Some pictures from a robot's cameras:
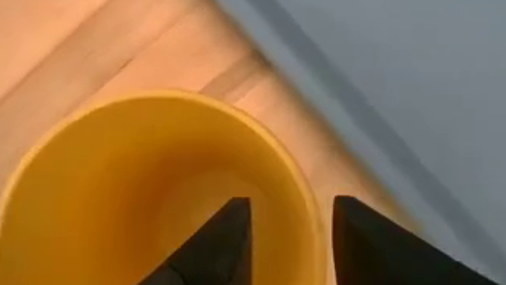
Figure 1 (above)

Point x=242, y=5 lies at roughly 21.6 centimetres from the camera.
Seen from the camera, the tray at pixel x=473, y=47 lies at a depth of 22.6 centimetres.
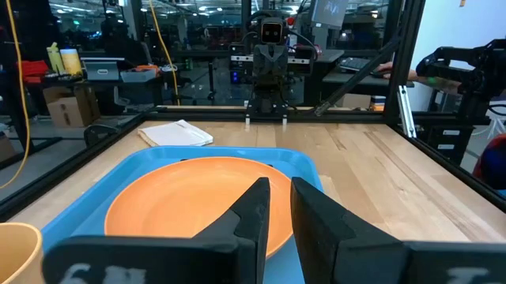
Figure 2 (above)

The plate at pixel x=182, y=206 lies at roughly 38.3 centimetres from the camera.
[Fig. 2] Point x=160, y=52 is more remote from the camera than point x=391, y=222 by 261.1 centimetres.
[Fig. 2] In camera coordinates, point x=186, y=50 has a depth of 333.2 centimetres.
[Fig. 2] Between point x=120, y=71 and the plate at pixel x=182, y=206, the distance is 174.2 centimetres.
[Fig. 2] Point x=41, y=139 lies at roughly 256.4 centimetres from the camera.
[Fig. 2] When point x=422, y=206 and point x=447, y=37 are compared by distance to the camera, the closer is point x=422, y=206.
